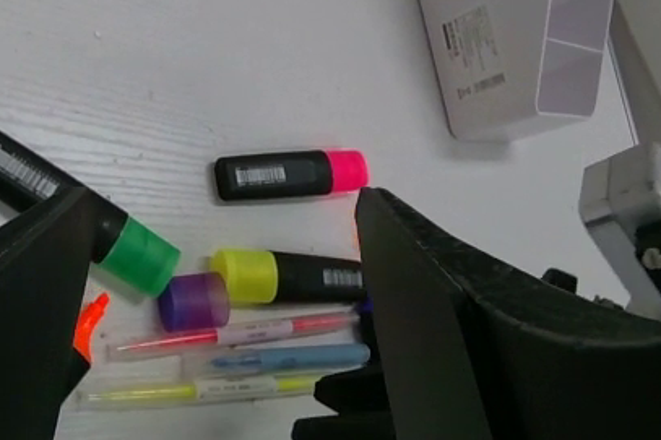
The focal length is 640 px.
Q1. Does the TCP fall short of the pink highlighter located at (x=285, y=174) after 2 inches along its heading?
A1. Yes.

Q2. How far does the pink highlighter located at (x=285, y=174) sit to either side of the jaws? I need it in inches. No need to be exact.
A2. Right by 1 inch.

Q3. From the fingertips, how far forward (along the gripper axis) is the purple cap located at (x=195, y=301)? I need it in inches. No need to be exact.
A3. About 2 inches.

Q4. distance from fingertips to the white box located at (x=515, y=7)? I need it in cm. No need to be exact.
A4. About 37 centimeters.

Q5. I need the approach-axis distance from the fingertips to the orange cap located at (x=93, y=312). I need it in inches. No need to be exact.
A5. About 1 inch.

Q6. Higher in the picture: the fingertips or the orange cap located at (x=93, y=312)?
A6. In the picture, the fingertips appear higher than the orange cap located at (x=93, y=312).

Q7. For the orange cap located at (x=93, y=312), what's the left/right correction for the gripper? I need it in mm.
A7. Left by 60 millimeters.

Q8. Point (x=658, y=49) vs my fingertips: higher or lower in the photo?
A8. Point (x=658, y=49) is higher in the photo.

